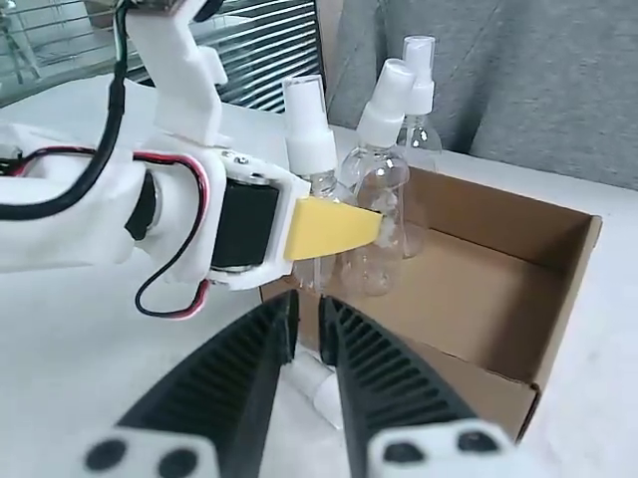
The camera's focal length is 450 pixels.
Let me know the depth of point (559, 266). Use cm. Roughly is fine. That's 30 cm.
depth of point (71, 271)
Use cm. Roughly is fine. The depth is 33 cm.
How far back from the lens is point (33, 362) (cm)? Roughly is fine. Roughly 26 cm from the viewpoint.
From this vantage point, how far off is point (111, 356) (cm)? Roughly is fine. 27 cm or so.
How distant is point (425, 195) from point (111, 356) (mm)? roughly 232 mm
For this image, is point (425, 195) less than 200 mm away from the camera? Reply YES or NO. NO
